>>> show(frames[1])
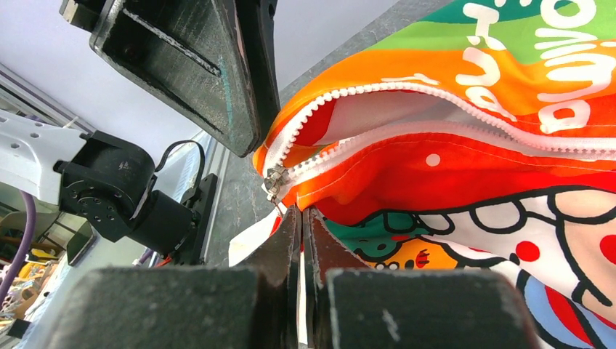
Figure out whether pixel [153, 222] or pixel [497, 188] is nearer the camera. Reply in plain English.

Pixel [497, 188], it seems.

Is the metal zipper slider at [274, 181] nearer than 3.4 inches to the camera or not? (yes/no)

No.

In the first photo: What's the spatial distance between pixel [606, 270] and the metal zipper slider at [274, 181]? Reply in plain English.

Straight line: 5.6 inches.

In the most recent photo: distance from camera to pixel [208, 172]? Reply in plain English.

I'd estimate 19.3 inches.

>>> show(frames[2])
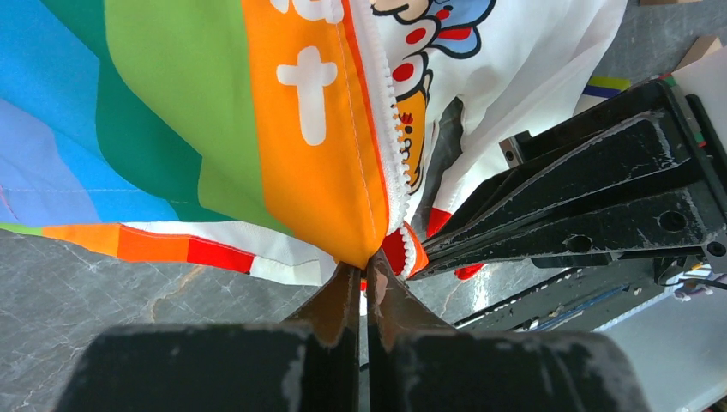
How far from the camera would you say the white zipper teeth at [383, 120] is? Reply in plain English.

About 4.6 inches.

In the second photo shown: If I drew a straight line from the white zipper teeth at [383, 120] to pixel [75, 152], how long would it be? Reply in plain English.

Straight line: 6.1 inches.

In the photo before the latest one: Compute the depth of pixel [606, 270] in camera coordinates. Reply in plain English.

Estimated at 5.0 inches.

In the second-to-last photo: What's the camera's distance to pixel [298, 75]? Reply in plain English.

22.8 inches from the camera.

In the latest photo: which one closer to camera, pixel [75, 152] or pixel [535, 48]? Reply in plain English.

pixel [75, 152]

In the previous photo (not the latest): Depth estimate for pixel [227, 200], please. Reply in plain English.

The depth is 15.6 inches.

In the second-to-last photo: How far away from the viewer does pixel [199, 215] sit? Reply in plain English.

About 15.5 inches.

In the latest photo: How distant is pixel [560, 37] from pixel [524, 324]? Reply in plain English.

That's roughly 11.5 inches.

